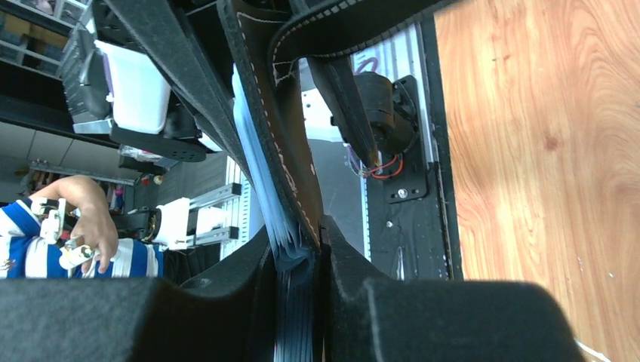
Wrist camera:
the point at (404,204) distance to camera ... 47.7 cm
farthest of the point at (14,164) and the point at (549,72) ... the point at (14,164)
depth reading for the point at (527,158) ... 37.5 cm
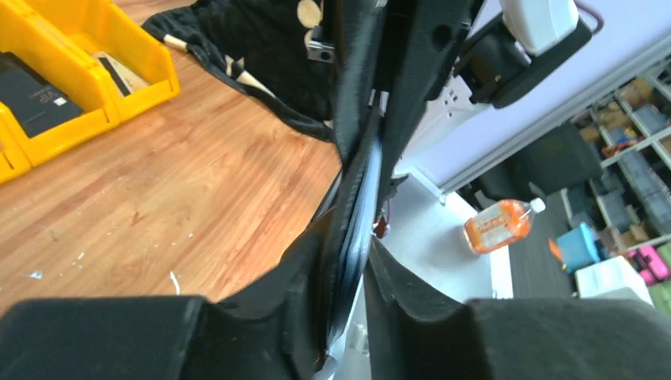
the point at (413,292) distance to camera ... 8.3 cm
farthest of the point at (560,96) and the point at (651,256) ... the point at (651,256)
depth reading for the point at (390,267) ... 10.1 cm
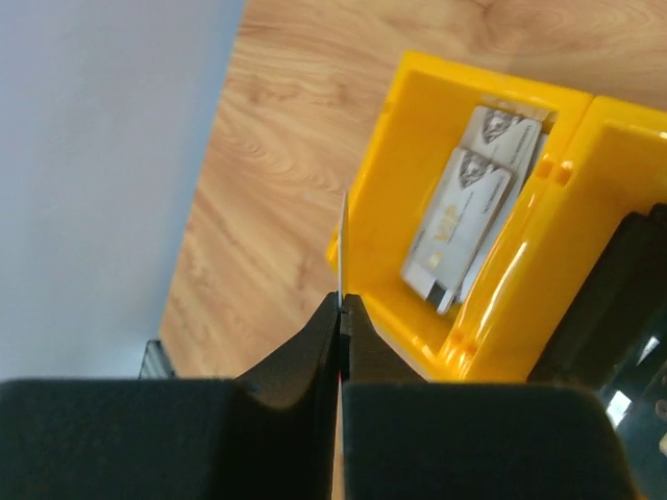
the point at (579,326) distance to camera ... 22.7 cm
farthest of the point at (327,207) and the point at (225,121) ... the point at (225,121)
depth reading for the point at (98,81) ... 60.2 cm
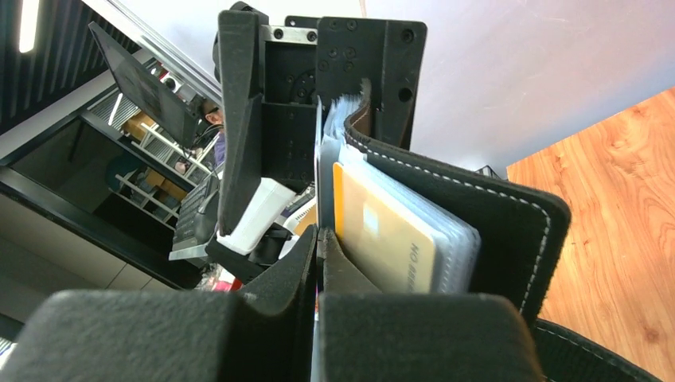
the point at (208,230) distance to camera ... 59.6 cm
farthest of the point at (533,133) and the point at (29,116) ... the point at (29,116)
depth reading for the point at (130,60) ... 54.8 cm
